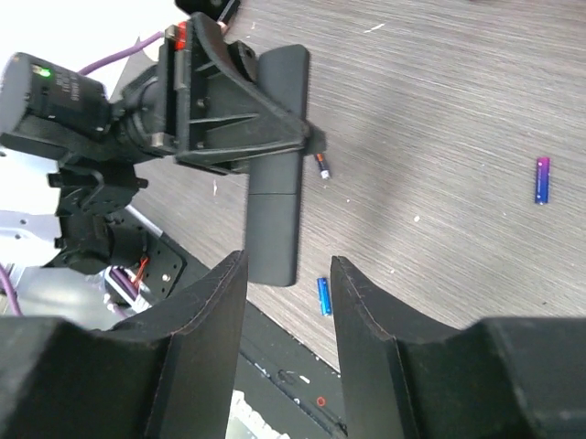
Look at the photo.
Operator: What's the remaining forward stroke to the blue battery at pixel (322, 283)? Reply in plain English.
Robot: Along where the gripper points, the separation between its tips and the blue battery at pixel (322, 283) is 5.0 inches.
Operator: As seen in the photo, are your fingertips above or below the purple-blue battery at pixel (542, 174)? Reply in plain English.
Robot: The fingertips appear below the purple-blue battery at pixel (542, 174) in the photo.
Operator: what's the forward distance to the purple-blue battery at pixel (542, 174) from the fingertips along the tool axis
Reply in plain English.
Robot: Projected onto the approach axis, the distance from the fingertips to the purple-blue battery at pixel (542, 174) comes to 6.3 inches.
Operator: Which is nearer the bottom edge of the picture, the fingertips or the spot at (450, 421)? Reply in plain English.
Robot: The spot at (450, 421) is nearer the bottom of the picture than the fingertips.
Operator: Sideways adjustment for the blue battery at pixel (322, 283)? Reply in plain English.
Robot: Seen from the wrist camera, the blue battery at pixel (322, 283) is offset from the fingertips by 1.4 inches to the right.
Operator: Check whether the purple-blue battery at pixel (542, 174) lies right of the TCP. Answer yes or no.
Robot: Yes.
